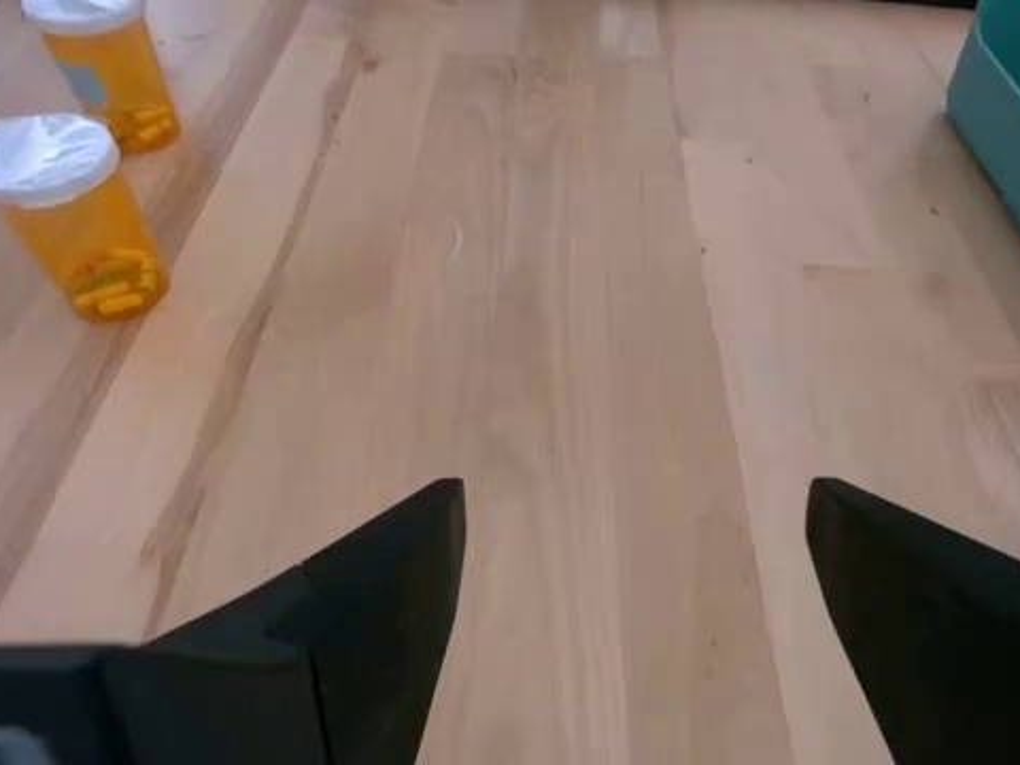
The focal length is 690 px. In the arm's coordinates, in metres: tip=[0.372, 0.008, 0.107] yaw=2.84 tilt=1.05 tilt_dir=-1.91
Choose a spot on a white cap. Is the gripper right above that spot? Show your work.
White cap: pixel (39, 158)
Going straight down, the gripper lands at: (581, 707)
Offset right in the image ≈ -0.188 m
Offset up in the image ≈ 0.149 m
Image right, in the arm's axes = (cos(yaw), sin(yaw)) = (cos(2.84), sin(2.84)) = (-0.955, 0.297)
Image up, in the arm's axes = (-sin(yaw), cos(yaw)) = (-0.297, -0.955)
Move = offset right × image right + offset up × image up = -0.188 × (-0.955, 0.297) + 0.149 × (-0.297, -0.955) = (0.135, -0.198) m
Target = tip + move = (0.372, 0.008) + (0.135, -0.198) = (0.507, -0.190) m
Distance to move = √(0.135² + (-0.198)²) = 0.240 m
Lined up (within 0.02 m)? 0.240 ≥ 0.02, so no
